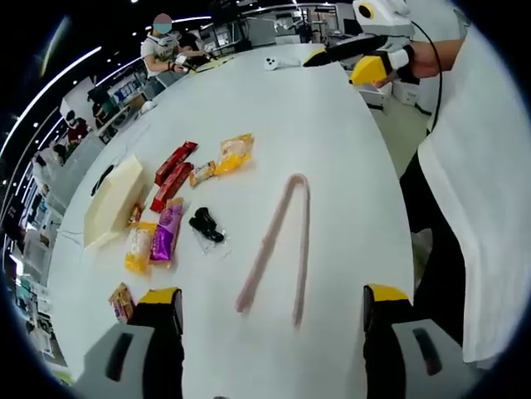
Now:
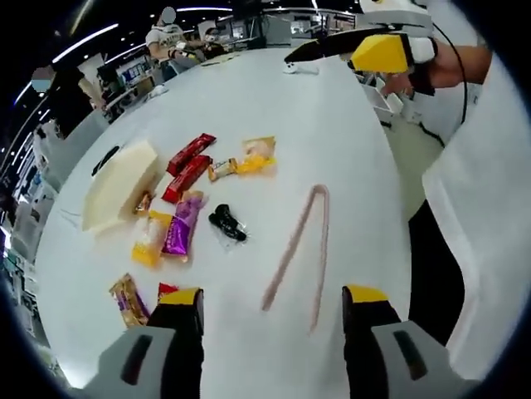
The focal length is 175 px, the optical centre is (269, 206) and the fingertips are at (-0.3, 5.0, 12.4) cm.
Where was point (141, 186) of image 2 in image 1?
[131, 200]
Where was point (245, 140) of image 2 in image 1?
[222, 141]
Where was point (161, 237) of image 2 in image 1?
[148, 245]
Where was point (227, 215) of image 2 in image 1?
[206, 218]
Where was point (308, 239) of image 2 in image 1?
[288, 232]
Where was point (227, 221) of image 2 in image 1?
[206, 224]
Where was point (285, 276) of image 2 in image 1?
[265, 272]
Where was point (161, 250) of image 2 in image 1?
[149, 258]
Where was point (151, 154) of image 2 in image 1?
[138, 168]
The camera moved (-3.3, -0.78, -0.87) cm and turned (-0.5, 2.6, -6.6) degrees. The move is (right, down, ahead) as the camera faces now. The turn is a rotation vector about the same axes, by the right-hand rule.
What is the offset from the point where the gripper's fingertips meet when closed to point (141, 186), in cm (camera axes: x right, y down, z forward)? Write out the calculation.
Match in image 1: (131, 200)
Lens distortion: too large to triangulate
Depth by eye ≈ 21.6 cm
Right of the camera ≈ -19.8 cm
Down from the camera ≈ -3.1 cm
From the fingertips = (right, down, depth) − fingertips = (-19.8, -3.1, 21.6) − (-0.3, 5.0, 12.4) = (-19.5, -8.1, 9.2) cm
Between the fingers? no
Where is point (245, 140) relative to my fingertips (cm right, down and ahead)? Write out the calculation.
Match in image 1: (222, 141)
Lens distortion: small
With the camera's turn undone = (222, 141) rotated by (0.5, -2.6, 6.6) degrees = (221, 133)
Shift in x = 221 − 245 = -24 px
Pixels from centre = 221 − 269 = -48 px
Depth = (focal length × move right − pixels from centre × move ahead) ÷ shift = (175 × (-3.3) − (-48) × (-0.87)) ÷ (-24) = (-577.5 − 41.76) ÷ (-24) = -619.26 ÷ (-24) = 25.8 cm
Right of the camera ≈ -3.8 cm
Down from the camera ≈ -10.4 cm
From the fingertips = (right, down, depth) − fingertips = (-3.8, -10.4, 25.8) − (-0.3, 5.0, 12.4) = (-3.5, -15.4, 13.4) cm
Between the fingers? no
